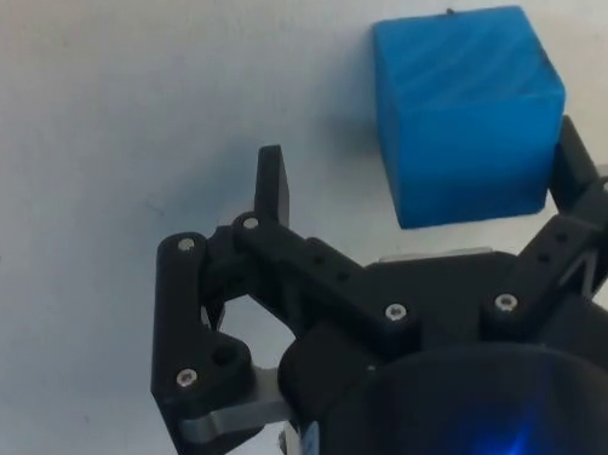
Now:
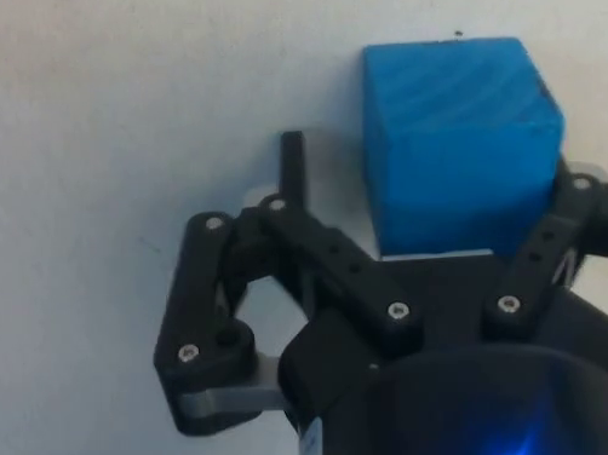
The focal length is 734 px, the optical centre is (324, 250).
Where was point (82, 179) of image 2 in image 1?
[91, 148]
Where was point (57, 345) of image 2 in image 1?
[67, 301]
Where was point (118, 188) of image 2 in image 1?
[125, 156]
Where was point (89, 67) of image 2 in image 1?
[98, 43]
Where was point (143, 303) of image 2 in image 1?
[148, 262]
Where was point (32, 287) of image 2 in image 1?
[43, 248]
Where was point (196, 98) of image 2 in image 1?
[200, 73]
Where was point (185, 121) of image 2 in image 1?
[190, 94]
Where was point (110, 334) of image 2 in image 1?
[117, 291]
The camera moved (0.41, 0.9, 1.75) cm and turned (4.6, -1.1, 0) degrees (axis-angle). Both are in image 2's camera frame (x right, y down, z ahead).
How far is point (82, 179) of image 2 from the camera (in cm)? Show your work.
In image 1: (91, 148)
Lens distortion: small
Without the rotation = (91, 148) rotated by (-4.6, 1.1, 0) degrees = (108, 208)
Parallax in y = 208 - 179 = 29 px
Pixels from centre = 208 - 250 = -42 px
Depth = (focal length · move down - pixels from centre · move ahead) / parallax = (734 · 0.9 - (-42) · 1.75) / 29 = (660.6 - (-73.5)) / 29 = 734.1 / 29 = 25.3 cm
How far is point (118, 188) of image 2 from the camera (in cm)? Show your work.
In image 1: (125, 156)
Lens distortion: small
Without the rotation = (125, 156) rotated by (-4.6, 1.1, 0) degrees = (141, 216)
Parallax in y = 216 - 188 = 28 px
Pixels from centre = 216 - 250 = -34 px
Depth = (focal length · move down - pixels from centre · move ahead) / parallax = (734 · 0.9 - (-34) · 1.75) / 28 = (660.6 - (-59.5)) / 28 = 720.1 / 28 = 25.7 cm
